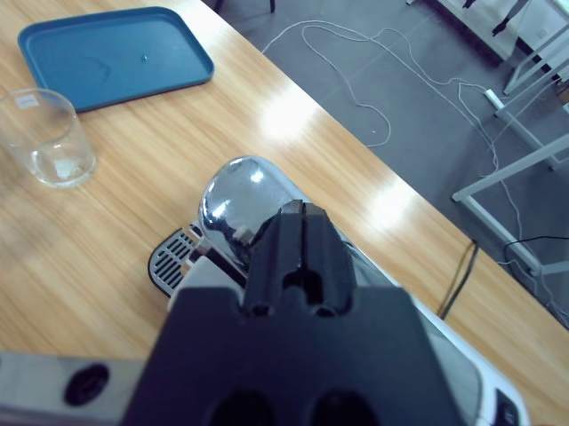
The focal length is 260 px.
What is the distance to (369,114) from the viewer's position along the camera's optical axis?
1.728 m

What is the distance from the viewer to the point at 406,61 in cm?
212.9

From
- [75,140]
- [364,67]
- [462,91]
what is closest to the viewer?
[75,140]

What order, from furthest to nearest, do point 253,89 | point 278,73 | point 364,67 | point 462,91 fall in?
point 462,91 > point 364,67 > point 278,73 > point 253,89

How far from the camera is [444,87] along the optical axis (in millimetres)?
2184

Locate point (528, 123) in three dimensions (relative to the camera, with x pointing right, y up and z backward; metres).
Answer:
(2.199, 0.950, -2.400)

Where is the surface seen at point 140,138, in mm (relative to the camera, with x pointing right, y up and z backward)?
(-203, 118, -354)

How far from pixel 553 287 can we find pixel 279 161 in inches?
88.31

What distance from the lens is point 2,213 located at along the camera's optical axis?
0.887 ft

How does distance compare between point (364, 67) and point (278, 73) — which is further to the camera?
point (364, 67)

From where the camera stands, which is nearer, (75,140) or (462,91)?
(75,140)

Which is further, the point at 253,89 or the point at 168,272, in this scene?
the point at 253,89

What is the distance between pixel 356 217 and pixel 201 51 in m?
0.376

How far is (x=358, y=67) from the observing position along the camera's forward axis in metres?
1.880

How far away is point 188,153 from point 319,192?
0.663 feet

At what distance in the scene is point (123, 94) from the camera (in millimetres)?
365

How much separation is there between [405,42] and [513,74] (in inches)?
60.32

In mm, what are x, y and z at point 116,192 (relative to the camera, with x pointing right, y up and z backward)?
(-213, 41, -319)

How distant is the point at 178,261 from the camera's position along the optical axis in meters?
0.289

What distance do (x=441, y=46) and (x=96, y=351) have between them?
10.711ft

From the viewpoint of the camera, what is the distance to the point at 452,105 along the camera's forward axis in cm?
212.3

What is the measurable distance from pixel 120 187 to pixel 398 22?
115.31 inches

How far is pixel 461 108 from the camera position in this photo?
2.148m
